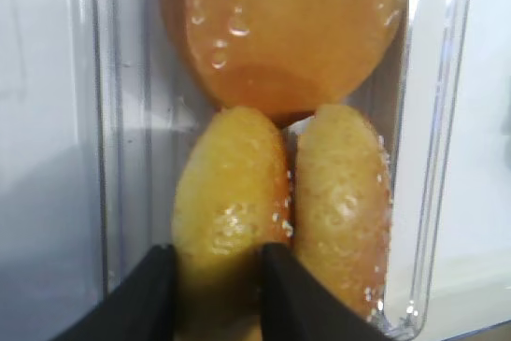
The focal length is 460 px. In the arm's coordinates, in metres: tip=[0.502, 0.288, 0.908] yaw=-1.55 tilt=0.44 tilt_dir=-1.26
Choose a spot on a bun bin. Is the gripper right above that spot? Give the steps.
Bun bin: pixel (105, 173)
Spot straight below the gripper: (217, 294)
Gap right in the picture ~ -0.013 m
Gap up in the picture ~ 0.019 m
Picture right, in the arm's axes = (cos(yaw), sin(yaw)) = (cos(-1.55), sin(-1.55)) = (0.021, -1.000)
Picture up, in the arm's axes = (-sin(yaw), cos(yaw)) = (1.000, 0.021)
Move = gap right * picture right + gap up * picture up = -0.013 * (0.021, -1.000) + 0.019 * (1.000, 0.021) = (0.019, 0.013) m
Goal = tip + move = (0.502, 0.288) + (0.019, 0.013) = (0.521, 0.301) m
Length of the move = sqrt(0.019**2 + 0.013**2) = 0.023 m
Lined up (within 0.02 m)? 0.023 >= 0.02, so no
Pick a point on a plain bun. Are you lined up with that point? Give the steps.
Plain bun: pixel (282, 42)
Spot straight below the gripper: (217, 294)
Gap right in the picture ~ 0.046 m
Gap up in the picture ~ 0.067 m
Picture right, in the arm's axes = (cos(yaw), sin(yaw)) = (cos(-1.55), sin(-1.55)) = (0.021, -1.000)
Picture up, in the arm's axes = (-sin(yaw), cos(yaw)) = (1.000, 0.021)
Move = gap right * picture right + gap up * picture up = 0.046 * (0.021, -1.000) + 0.067 * (1.000, 0.021) = (0.068, -0.045) m
Goal = tip + move = (0.502, 0.288) + (0.068, -0.045) = (0.570, 0.243) m
Length of the move = sqrt(0.068**2 + (-0.045)**2) = 0.082 m
Lined up (within 0.02 m)? 0.082 >= 0.02, so no
